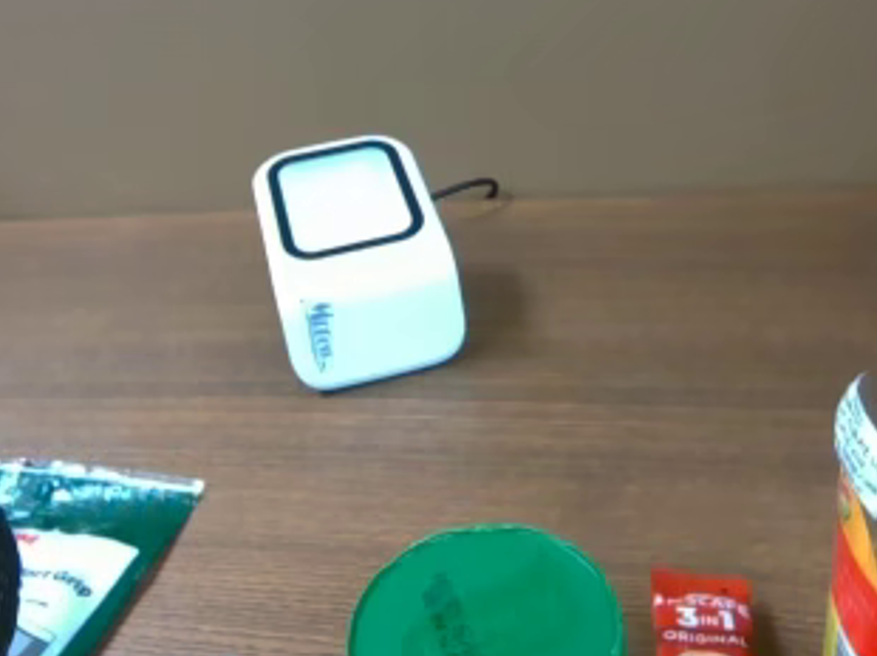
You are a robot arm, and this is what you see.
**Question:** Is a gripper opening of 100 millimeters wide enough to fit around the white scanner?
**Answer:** Yep

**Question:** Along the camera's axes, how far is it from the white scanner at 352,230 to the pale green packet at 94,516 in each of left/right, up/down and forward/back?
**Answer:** Left 100 millimeters; down 120 millimeters; back 73 millimeters

